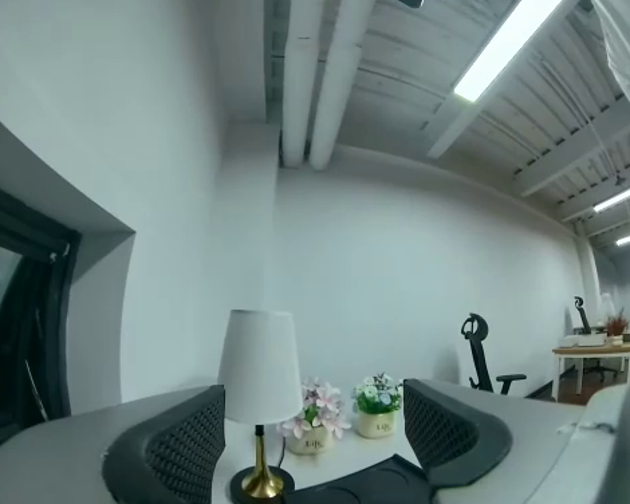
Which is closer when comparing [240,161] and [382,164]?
[240,161]

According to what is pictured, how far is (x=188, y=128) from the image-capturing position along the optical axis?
0.802 meters

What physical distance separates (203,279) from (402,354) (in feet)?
4.763

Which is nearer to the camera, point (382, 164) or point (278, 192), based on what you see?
point (278, 192)

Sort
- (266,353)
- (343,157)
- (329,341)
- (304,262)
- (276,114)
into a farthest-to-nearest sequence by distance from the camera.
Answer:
1. (343,157)
2. (276,114)
3. (304,262)
4. (329,341)
5. (266,353)

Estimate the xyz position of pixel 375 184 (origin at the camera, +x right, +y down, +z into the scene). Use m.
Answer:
(0.525, -0.594, 1.702)

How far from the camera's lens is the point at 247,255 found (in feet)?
3.796

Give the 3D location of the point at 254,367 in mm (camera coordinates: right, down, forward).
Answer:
(-88, 165, 253)

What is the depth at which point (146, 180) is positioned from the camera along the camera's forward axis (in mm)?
565

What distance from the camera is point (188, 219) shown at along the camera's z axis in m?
0.900

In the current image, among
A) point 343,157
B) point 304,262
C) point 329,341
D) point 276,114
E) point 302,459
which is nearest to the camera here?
point 302,459

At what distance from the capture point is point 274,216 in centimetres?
149.2

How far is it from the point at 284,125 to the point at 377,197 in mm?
911

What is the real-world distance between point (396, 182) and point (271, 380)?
6.143 ft

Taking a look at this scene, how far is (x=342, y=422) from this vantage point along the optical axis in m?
0.371

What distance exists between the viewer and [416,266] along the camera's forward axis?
5.001 feet

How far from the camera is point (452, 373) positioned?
1.302m

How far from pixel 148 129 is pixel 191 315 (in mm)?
844

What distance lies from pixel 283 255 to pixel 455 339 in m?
1.555

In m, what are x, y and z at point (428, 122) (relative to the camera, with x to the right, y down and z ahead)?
(1.083, -1.279, 1.682)

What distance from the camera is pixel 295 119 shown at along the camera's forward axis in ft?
4.061

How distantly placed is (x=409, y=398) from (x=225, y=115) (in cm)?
175.9

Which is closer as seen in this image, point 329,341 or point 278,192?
point 329,341
